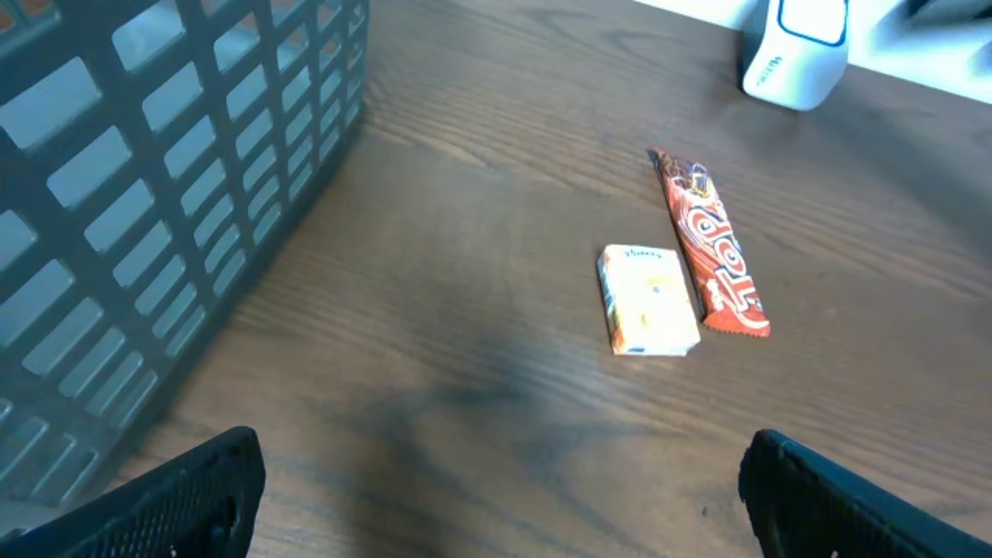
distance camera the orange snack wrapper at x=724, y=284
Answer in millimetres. 358 mm
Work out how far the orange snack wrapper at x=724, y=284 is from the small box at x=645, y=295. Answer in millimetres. 73 mm
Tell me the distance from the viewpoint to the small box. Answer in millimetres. 326 mm
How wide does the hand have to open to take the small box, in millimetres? 56 mm
